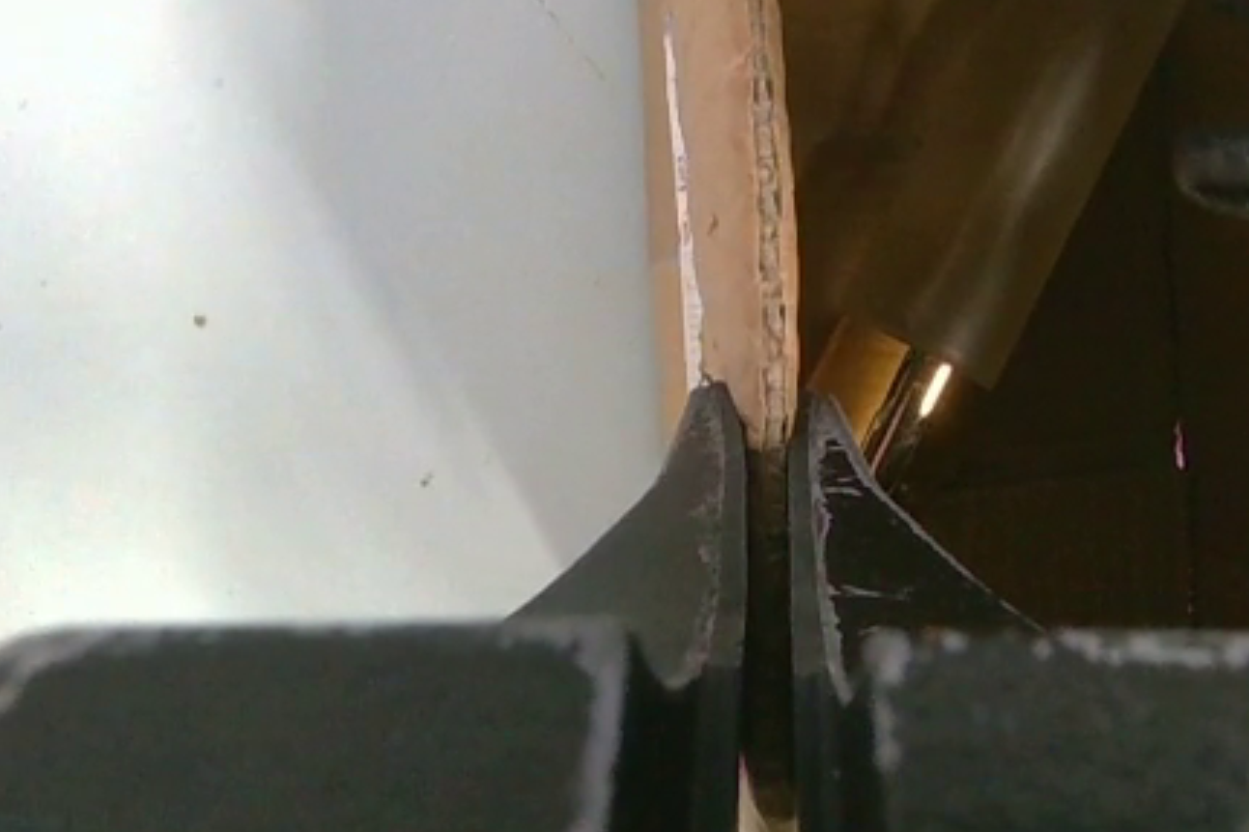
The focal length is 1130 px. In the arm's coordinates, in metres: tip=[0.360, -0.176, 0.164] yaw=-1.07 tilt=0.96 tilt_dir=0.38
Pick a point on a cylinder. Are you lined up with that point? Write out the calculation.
Cylinder: pixel (1015, 172)
Going straight down, the gripper lands at: (688, 376)
Error right in the picture ≈ 0.070 m
Error up in the picture ≈ 0.046 m
Picture right, in the arm's axes = (cos(yaw), sin(yaw)) = (cos(-1.07), sin(-1.07)) = (0.480, -0.877)
Picture up, in the arm's axes = (-sin(yaw), cos(yaw)) = (0.877, 0.480)
Move = error right × picture right + error up × picture up = 0.070 × (0.480, -0.877) + 0.046 × (0.877, 0.480) = (0.074, -0.039) m
Goal = tip + move = (0.360, -0.176) + (0.074, -0.039) = (0.434, -0.215) m
Length of the move = √(0.074² + (-0.039)²) = 0.084 m
Lined up (within 0.02 m)? 0.084 ≥ 0.02, so no
